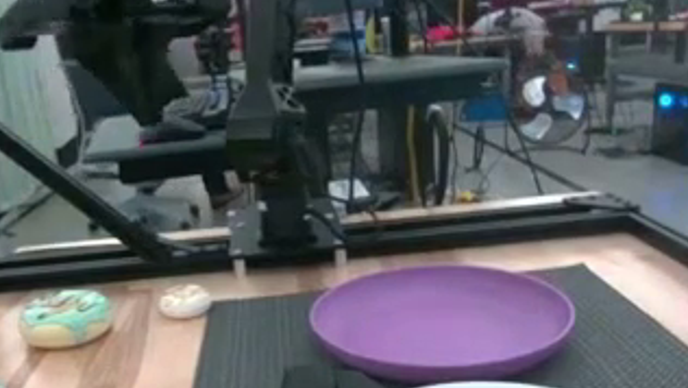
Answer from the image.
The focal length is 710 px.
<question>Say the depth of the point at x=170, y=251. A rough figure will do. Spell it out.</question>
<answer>Seventy-five centimetres</answer>
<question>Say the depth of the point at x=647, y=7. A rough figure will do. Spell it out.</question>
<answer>Four hundred fifteen centimetres</answer>
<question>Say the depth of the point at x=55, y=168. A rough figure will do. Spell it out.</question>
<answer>Seventy-one centimetres</answer>
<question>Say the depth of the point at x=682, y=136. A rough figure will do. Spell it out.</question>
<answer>Three hundred eighty-eight centimetres</answer>
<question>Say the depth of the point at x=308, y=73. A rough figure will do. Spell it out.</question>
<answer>One hundred thirty-one centimetres</answer>
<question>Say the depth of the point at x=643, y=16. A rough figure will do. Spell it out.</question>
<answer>Four hundred fourteen centimetres</answer>
